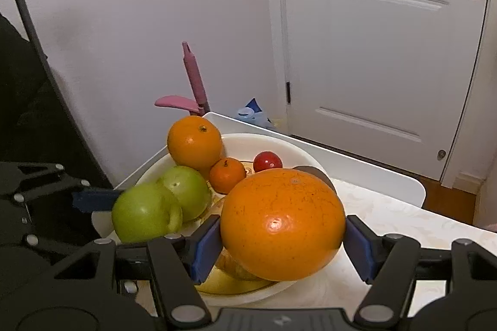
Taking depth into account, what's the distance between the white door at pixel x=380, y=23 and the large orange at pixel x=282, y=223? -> Just about 112.1 cm.
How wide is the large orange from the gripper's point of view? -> Somewhere near 5.1 cm.
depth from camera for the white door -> Close to 106.8 cm.
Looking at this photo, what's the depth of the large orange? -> Depth: 11.6 cm.
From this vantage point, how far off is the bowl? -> 22.0 cm from the camera.
